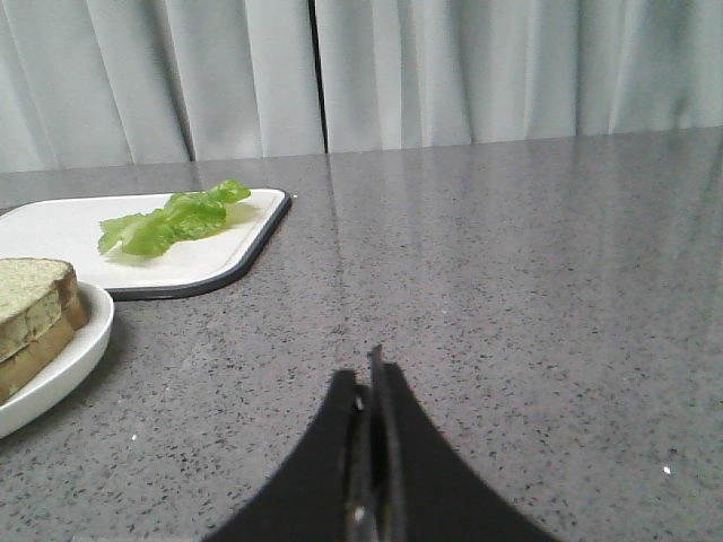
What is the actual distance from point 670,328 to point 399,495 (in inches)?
11.13

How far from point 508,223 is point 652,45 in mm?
392

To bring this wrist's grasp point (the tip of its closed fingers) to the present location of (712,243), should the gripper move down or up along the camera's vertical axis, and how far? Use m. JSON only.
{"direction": "up", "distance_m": 0.042}

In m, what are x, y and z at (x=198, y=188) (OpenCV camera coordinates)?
(-0.189, -0.083, 0.659)

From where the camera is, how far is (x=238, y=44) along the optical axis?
735mm

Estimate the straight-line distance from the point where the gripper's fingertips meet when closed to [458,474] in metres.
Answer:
0.043

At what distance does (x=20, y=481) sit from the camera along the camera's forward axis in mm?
235

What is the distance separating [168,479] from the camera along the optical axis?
22.9cm

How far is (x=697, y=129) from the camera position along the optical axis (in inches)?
28.45

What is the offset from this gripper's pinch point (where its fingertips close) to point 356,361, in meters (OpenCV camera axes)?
(-0.004, 0.023, 0.179)

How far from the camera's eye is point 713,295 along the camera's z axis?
12.99 inches

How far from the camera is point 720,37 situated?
667 millimetres

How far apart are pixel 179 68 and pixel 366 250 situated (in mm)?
456

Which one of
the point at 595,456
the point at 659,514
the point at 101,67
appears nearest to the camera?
the point at 659,514

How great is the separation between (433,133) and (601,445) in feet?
1.863

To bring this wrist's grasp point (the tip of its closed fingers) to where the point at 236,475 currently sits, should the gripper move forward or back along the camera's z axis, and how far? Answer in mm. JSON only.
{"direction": "forward", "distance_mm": 112}

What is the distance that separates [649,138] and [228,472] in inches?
26.23

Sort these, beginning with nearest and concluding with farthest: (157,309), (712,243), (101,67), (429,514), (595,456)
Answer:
(429,514) < (595,456) < (157,309) < (712,243) < (101,67)

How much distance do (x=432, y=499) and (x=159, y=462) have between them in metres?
0.202

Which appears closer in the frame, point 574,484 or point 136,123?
point 574,484

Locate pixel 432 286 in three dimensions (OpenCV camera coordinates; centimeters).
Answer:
(4.9, 1.9, 36.9)

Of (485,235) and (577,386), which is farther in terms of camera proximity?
(485,235)

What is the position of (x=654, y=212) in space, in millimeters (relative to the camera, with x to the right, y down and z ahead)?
(244, -37, 461)

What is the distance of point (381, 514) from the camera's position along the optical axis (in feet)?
0.299

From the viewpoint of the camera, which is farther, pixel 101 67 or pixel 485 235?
pixel 101 67

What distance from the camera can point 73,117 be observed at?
0.778 m

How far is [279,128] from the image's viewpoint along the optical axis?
0.765 meters
